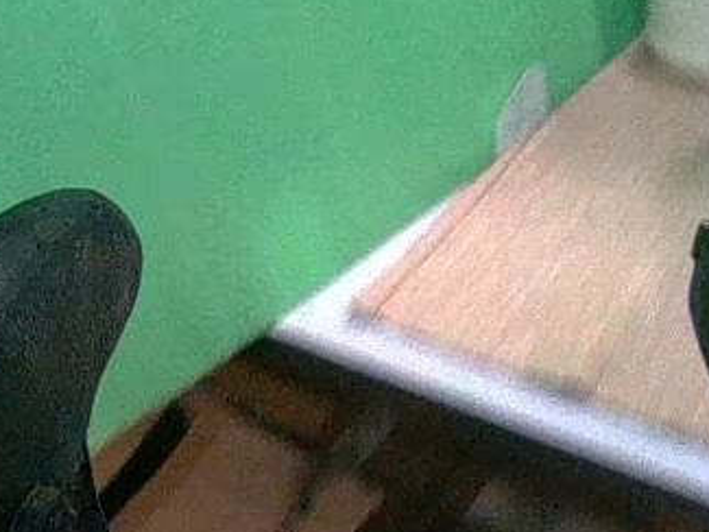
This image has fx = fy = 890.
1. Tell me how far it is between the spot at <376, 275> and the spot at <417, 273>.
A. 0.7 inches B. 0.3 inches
A
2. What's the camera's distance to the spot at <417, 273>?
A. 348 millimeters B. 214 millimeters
A
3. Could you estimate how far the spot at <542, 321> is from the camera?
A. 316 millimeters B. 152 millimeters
A
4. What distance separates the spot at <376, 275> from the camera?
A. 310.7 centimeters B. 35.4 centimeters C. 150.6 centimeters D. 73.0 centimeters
B
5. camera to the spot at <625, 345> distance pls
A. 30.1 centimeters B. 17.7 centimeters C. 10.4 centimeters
A
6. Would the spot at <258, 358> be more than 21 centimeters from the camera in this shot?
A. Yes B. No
A
